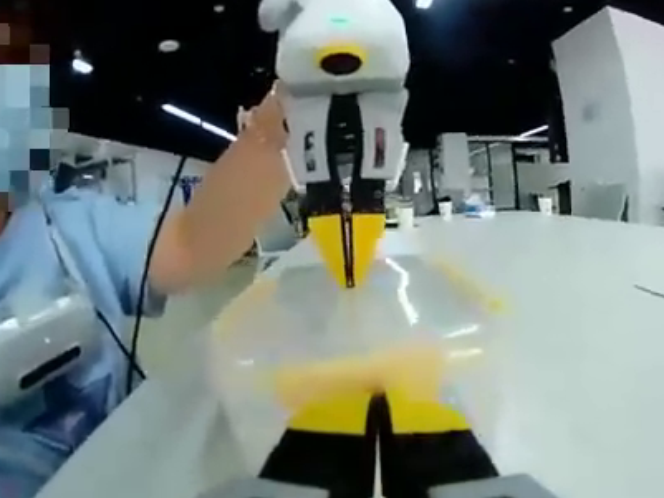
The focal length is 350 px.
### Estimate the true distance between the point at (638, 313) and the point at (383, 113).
About 33.7 centimeters.

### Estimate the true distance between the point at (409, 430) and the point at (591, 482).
About 11.9 centimeters.

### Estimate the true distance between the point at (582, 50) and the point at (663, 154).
About 126.6 centimeters.

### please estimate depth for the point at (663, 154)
Estimated at 181.2 centimeters.

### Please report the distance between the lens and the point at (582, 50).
225.0 centimeters, roughly.

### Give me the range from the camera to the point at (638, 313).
About 26.0 centimeters from the camera.

